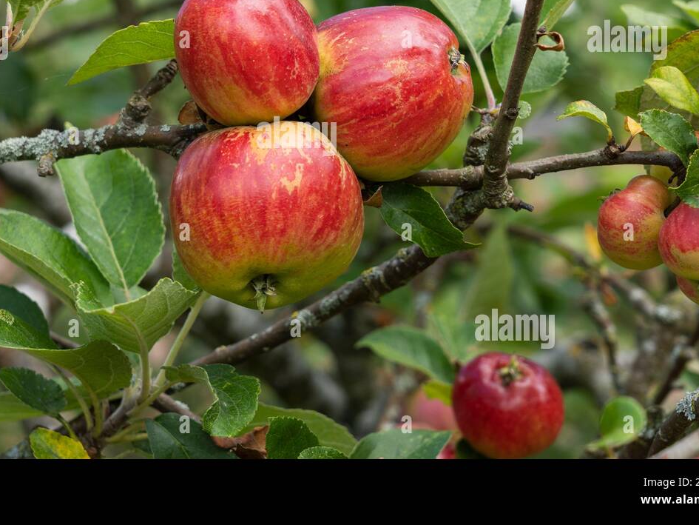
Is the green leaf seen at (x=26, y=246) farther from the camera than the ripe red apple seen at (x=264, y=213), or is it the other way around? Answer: The green leaf.
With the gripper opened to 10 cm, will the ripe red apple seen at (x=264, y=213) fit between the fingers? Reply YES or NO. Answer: YES
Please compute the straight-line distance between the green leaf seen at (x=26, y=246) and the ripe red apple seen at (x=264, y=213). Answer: It comes to 12.8 cm.
